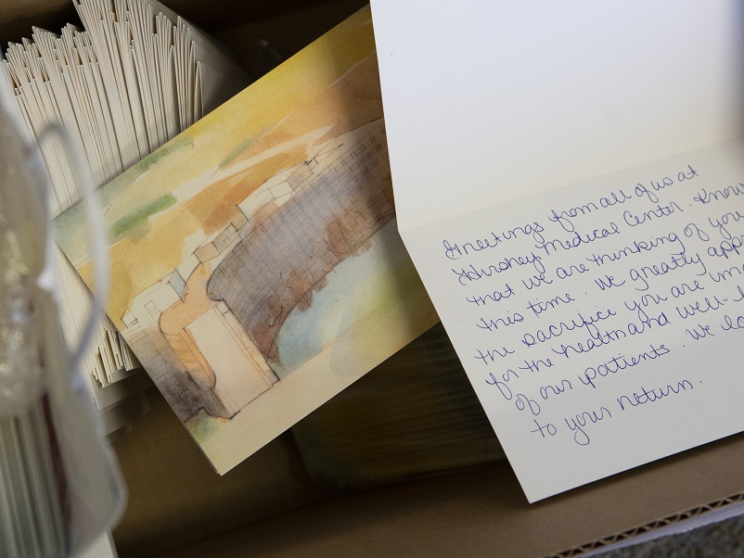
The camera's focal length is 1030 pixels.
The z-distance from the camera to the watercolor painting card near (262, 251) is 0.36 metres.
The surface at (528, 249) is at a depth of 0.36 metres.
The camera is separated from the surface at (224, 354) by 0.36 metres.
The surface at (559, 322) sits 0.36 metres from the camera.
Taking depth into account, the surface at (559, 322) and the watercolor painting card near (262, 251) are 0.11 metres apart.
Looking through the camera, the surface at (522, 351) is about 0.36 metres away.
